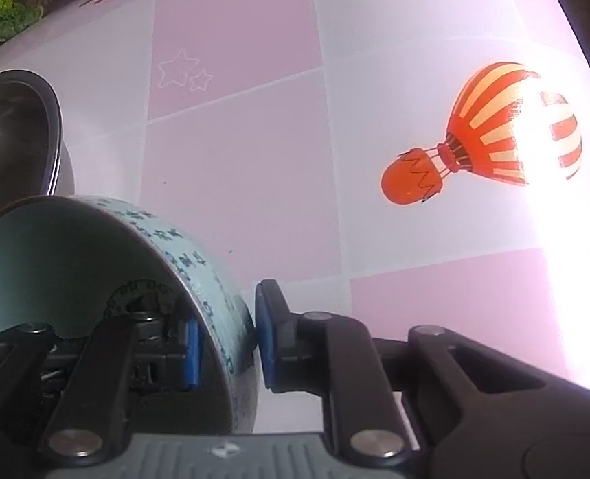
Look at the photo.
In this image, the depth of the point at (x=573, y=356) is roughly 6 inches.
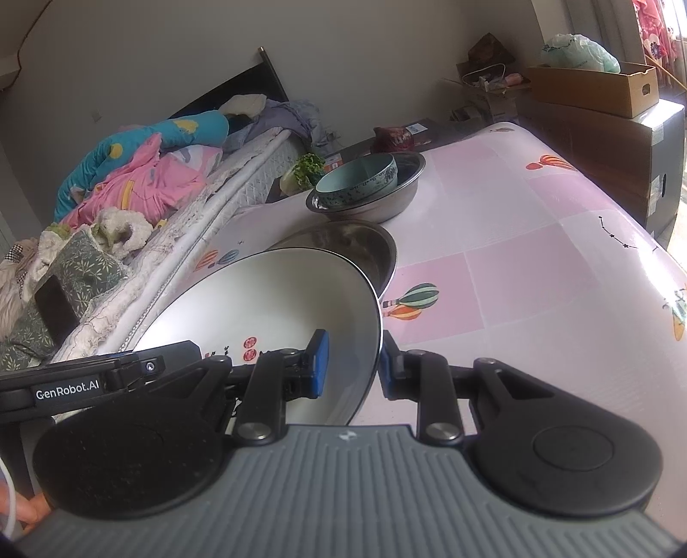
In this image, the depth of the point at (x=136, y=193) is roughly 31 inches.
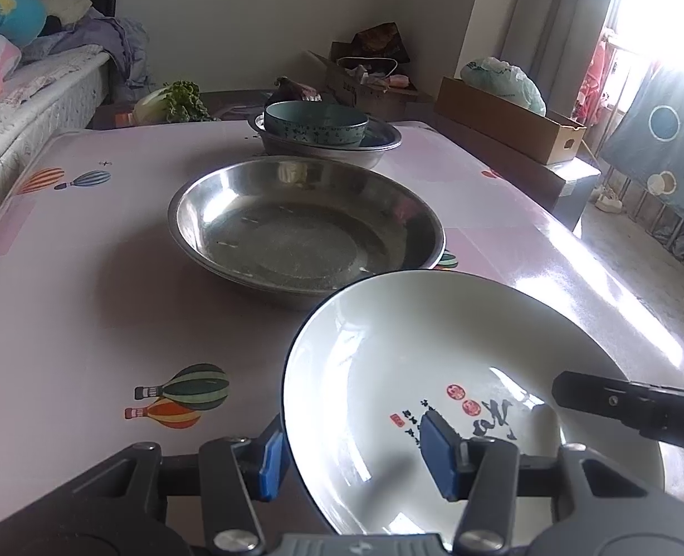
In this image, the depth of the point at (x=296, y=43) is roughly 69 inches.
